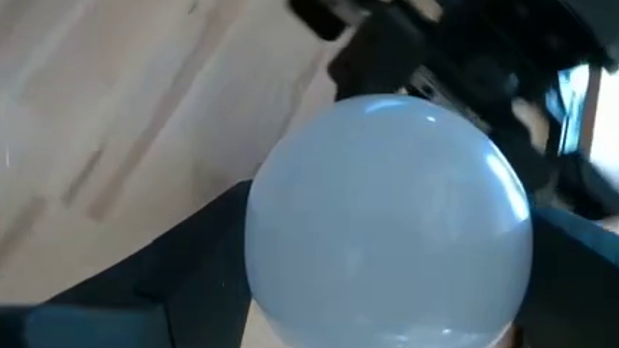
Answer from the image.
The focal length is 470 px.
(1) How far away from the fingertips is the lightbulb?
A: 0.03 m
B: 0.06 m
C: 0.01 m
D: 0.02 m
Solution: A
